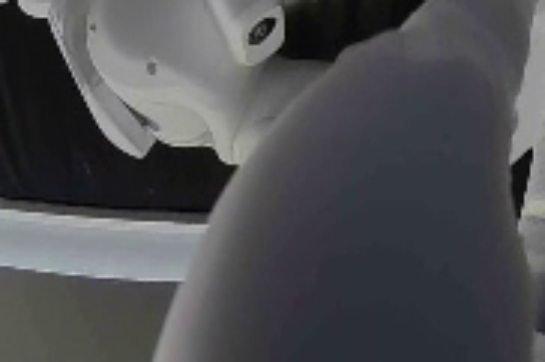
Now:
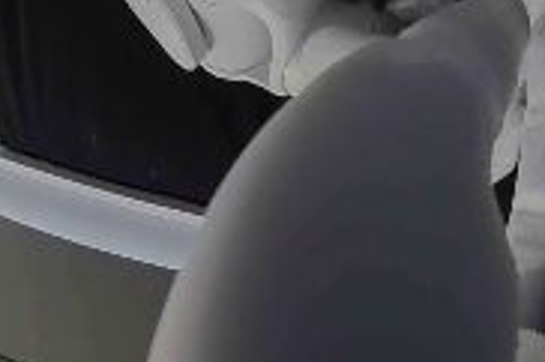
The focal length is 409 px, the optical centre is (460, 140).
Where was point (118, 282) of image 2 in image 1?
[129, 304]
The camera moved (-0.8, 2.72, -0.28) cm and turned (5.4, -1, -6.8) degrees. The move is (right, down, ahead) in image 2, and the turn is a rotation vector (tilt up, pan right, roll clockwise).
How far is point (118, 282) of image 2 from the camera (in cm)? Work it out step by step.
In image 1: (129, 304)
Lens distortion: too large to triangulate
Depth ≈ 104.5 cm
